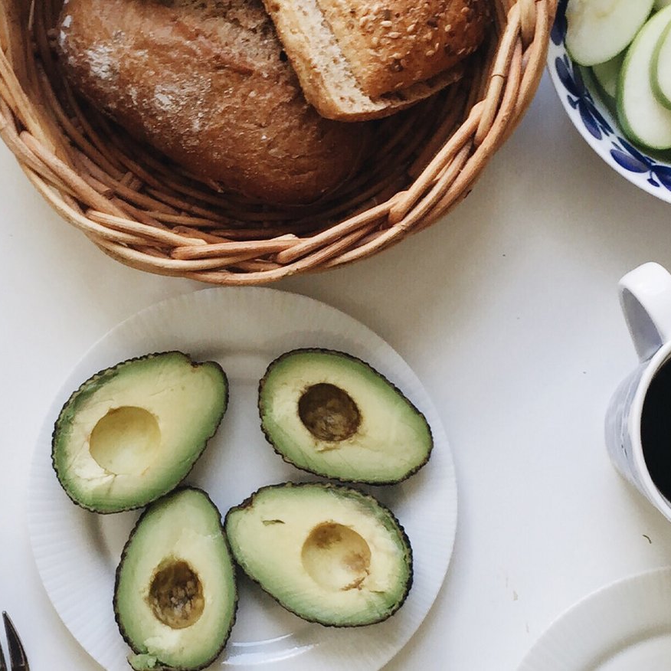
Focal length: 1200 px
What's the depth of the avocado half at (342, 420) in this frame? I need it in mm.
approx. 525 mm
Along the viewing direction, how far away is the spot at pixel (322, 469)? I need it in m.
approx. 0.502 m
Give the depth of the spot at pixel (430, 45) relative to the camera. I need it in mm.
approx. 467 mm
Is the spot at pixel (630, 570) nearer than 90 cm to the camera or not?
yes
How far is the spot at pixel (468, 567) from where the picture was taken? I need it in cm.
approx. 54.2 cm
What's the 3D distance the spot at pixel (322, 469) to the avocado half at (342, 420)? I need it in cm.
approx. 3.2 cm
